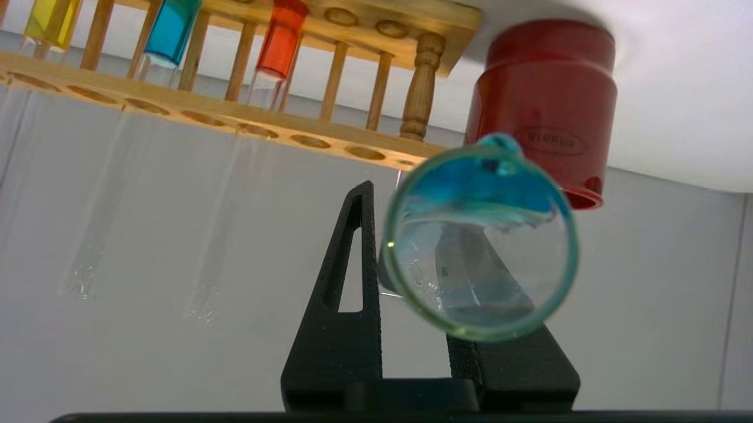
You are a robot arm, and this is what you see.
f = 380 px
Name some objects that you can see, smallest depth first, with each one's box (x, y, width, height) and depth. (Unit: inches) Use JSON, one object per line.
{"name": "red jar", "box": [465, 20, 152, 190], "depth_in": 7.5}
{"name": "wooden test tube rack", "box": [0, 0, 481, 170], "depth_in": 8.3}

